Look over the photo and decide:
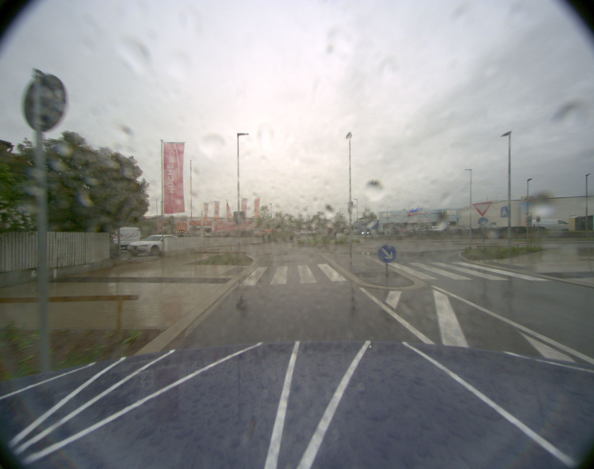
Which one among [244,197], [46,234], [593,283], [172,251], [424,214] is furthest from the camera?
[424,214]

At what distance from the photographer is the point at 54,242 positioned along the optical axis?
24.0ft

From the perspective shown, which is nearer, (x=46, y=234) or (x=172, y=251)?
(x=46, y=234)

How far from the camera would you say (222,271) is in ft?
32.6

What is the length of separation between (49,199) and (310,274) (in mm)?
10464

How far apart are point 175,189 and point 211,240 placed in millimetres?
36797

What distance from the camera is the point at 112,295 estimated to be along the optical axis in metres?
5.86

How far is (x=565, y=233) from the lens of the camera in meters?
28.0

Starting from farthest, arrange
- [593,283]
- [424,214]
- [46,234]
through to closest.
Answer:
[424,214]
[46,234]
[593,283]

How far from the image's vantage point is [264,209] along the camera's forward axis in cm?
6681

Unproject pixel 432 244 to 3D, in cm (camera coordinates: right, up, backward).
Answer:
(1461, -81, -2272)

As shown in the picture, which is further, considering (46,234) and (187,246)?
(187,246)

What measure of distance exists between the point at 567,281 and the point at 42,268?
16.6 metres

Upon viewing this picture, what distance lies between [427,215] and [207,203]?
54.7 metres

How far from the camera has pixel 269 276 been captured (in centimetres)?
867

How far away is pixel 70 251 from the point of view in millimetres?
7794

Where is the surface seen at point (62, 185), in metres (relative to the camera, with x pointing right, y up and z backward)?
(-9.63, 2.09, -8.54)

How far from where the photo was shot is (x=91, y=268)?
339 inches

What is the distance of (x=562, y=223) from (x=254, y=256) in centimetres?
4665

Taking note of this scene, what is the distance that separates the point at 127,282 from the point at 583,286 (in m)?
13.9

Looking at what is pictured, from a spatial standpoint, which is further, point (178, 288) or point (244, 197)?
point (244, 197)

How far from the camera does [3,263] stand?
19.7ft

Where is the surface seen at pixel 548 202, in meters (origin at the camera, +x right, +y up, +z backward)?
(48.85, 6.80, -40.77)
